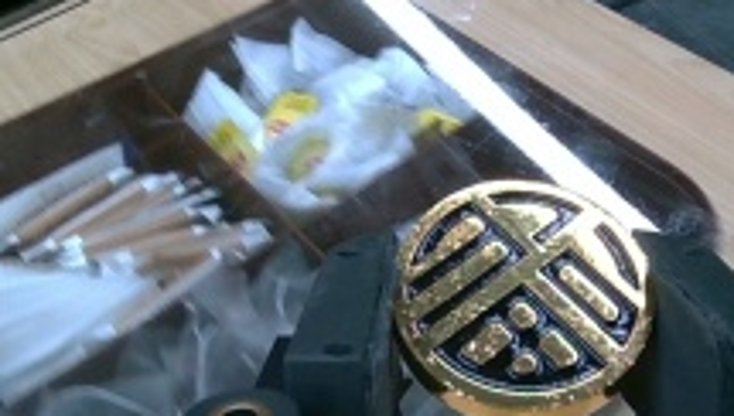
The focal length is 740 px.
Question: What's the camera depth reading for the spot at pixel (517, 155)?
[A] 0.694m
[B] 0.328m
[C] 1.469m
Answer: [B]

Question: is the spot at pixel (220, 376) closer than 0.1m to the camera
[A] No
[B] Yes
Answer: [A]

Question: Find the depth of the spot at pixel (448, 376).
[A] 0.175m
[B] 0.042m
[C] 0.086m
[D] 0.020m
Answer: [C]

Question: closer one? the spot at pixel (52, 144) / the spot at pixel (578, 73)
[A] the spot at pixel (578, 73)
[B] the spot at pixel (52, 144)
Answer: [B]

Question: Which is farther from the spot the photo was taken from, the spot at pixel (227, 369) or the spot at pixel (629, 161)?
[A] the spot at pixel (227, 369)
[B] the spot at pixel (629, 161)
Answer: [B]

